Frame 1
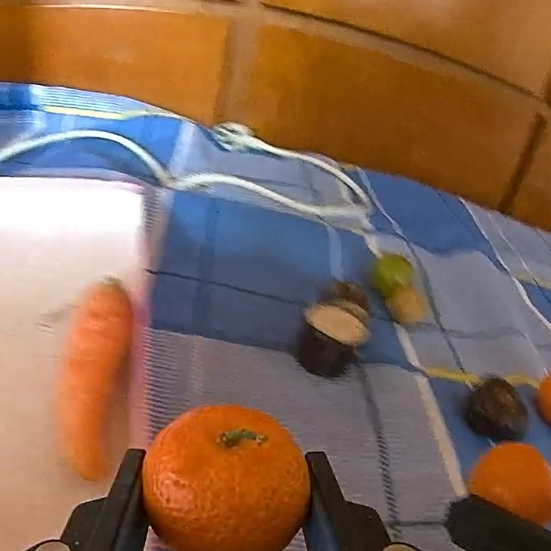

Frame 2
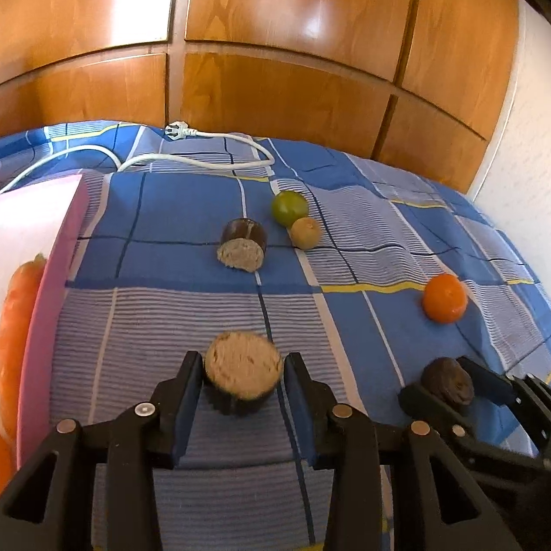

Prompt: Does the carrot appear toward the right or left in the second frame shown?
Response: Left.

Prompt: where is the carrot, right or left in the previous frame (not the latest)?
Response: Left.

